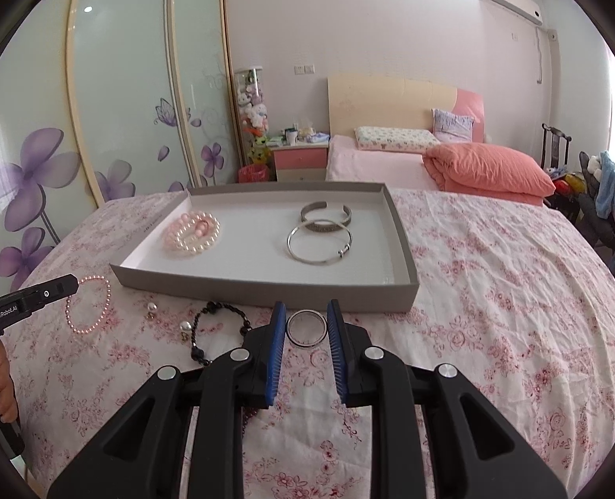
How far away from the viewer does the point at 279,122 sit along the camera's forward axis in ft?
6.602

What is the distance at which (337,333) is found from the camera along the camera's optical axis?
0.093 meters

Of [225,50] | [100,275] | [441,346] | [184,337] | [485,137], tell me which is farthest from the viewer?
[485,137]

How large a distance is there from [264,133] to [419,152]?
4.279ft

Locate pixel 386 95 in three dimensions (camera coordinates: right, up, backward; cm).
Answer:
(67.3, 130.8, -168.1)

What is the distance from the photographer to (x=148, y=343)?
17.5cm

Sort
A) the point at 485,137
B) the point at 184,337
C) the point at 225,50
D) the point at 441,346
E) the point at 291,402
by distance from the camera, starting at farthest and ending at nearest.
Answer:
the point at 485,137, the point at 225,50, the point at 184,337, the point at 441,346, the point at 291,402

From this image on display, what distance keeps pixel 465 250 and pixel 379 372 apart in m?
0.248

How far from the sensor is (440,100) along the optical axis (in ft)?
5.251

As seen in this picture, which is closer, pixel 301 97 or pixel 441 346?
pixel 441 346

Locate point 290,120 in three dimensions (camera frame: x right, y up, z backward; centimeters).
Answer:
(-15.4, 117.8, -199.3)

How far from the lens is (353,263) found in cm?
24.5

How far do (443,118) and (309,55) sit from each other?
1267 mm

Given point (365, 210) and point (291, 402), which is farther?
point (365, 210)

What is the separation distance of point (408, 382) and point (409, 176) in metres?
1.335

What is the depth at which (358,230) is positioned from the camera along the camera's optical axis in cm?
29.2

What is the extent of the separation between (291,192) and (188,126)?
4.764ft

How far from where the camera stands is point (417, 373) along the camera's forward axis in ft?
0.237

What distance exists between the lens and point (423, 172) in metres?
1.261

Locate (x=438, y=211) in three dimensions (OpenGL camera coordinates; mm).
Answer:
(197, 57, -325)

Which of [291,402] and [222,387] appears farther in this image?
[291,402]

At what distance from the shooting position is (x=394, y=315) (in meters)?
0.191

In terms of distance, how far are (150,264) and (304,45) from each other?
2202 millimetres
